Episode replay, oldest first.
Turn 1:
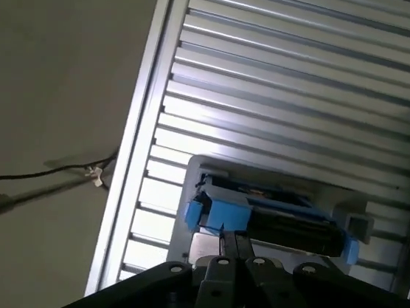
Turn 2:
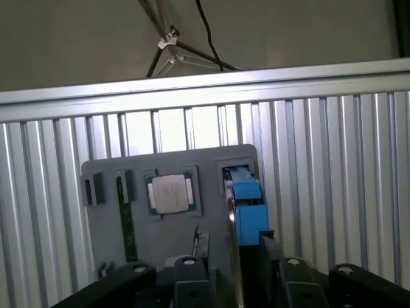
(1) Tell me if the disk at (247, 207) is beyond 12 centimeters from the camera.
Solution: yes
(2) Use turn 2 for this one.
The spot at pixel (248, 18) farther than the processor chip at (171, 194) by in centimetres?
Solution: 77.8 centimeters
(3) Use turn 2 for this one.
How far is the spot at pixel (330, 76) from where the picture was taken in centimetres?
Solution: 33.2 centimeters
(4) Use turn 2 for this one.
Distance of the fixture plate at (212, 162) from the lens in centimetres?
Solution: 33.4 centimeters
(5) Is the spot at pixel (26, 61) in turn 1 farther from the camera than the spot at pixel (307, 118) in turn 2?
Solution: yes
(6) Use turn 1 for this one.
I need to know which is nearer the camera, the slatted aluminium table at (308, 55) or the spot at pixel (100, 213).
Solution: the slatted aluminium table at (308, 55)
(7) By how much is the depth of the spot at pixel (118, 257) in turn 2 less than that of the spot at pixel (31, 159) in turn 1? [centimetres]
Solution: 82.5 centimeters
